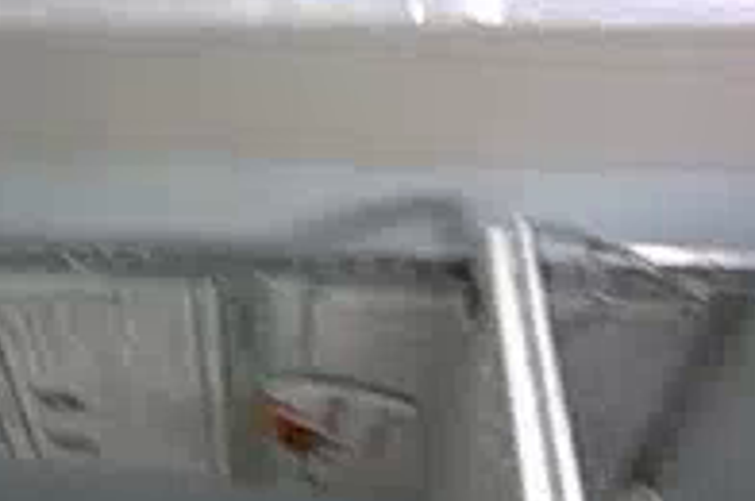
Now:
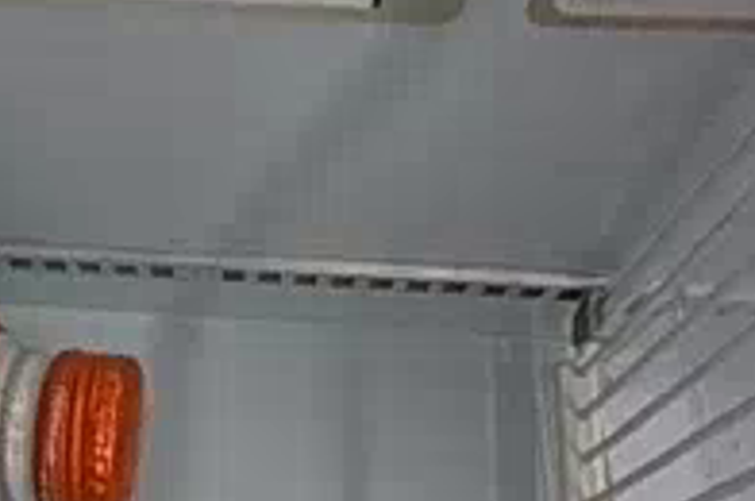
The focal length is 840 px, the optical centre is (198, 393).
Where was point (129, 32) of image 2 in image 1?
[117, 481]
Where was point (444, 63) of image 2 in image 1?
[271, 500]
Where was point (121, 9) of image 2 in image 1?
[113, 473]
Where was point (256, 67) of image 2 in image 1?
[180, 497]
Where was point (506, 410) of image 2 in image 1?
out of view
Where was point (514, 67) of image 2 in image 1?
out of view
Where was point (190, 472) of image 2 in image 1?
out of view
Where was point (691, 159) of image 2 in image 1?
out of view
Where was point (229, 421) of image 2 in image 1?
out of view
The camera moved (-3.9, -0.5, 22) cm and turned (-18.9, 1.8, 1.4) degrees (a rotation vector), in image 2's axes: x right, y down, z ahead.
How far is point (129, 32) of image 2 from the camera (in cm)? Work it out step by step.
Same point in image 1: (117, 481)
Lens distortion: small
With the camera's turn undone = (117, 481) rotated by (18.9, -1.8, -1.4) degrees = (87, 203)
Parallax in y = 203 − 32 = 171 px
Pixels from centre = 203 − 393 = -190 px
Depth = (focal length × move down − pixels from centre × move ahead) / parallax = (840 × (-0.5) − (-190) × 22) / 171 = (-420 − (-4180)) / 171 = 3760 / 171 = 22.0 cm
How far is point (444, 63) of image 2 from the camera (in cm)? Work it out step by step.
Same point in image 1: (271, 500)
Lens distortion: small
With the camera's turn undone = (271, 500) rotated by (18.9, -1.8, -1.4) degrees = (244, 218)
Parallax in x = 244 − 444 = -200 px
Pixels from centre = 244 − 198 = 46 px
Depth = (focal length × move right − pixels from centre × move ahead) / parallax = (840 × (-3.9) − 46 × 22) / (-200) = (-3276 − 1012) / (-200) = -4288 / (-200) = 21.4 cm
